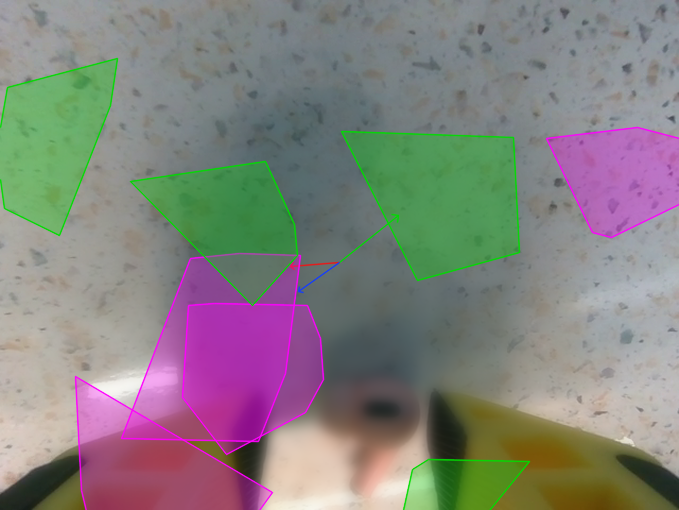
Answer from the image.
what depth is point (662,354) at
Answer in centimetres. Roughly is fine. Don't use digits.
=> Ten centimetres.
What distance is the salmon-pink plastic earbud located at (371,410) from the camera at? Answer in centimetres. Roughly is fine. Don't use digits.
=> Nine centimetres.
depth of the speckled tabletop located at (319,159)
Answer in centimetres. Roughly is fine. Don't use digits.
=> Eight centimetres.
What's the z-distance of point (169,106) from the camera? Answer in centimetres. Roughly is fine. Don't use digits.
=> Eight centimetres.
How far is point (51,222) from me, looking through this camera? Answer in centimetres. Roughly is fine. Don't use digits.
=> Eight centimetres.
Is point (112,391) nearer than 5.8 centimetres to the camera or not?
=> No.
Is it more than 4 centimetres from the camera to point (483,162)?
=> Yes.
